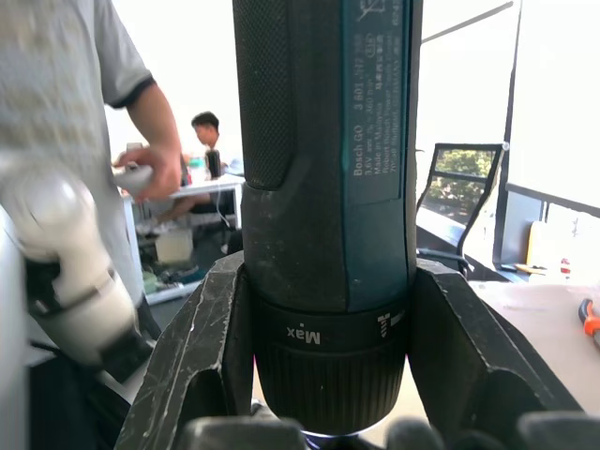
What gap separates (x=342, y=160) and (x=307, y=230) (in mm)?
14

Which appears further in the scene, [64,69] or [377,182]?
[64,69]

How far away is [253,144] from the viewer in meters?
0.07

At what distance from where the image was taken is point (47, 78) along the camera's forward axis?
1.570 ft

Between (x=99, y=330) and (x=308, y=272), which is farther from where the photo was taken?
(x=99, y=330)

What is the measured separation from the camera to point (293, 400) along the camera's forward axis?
0.278 feet

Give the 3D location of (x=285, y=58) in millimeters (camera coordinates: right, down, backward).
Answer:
(-3, -27, -61)

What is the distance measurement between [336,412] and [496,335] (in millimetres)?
41

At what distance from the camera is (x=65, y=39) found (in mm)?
504

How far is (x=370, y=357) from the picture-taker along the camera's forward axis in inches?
3.09

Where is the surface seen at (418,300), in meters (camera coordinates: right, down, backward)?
(0.025, 0.018, -0.082)

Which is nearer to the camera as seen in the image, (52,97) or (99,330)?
(99,330)

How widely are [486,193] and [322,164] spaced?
1.46 metres

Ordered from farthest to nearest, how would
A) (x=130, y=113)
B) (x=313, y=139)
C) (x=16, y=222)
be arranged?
(x=130, y=113) > (x=16, y=222) > (x=313, y=139)

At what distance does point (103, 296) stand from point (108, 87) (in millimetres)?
536

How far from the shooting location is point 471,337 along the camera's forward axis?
0.202ft

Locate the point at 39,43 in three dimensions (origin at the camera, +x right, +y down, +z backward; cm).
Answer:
(-34.5, -23.0, -47.1)

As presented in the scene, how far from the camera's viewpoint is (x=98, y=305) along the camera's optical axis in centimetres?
26.2

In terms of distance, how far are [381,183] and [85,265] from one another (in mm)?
251

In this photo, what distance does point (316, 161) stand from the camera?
0.06 m

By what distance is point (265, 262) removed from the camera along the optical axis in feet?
0.24

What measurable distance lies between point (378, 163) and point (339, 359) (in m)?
0.04

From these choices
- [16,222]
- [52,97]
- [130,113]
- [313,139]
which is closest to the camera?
[313,139]
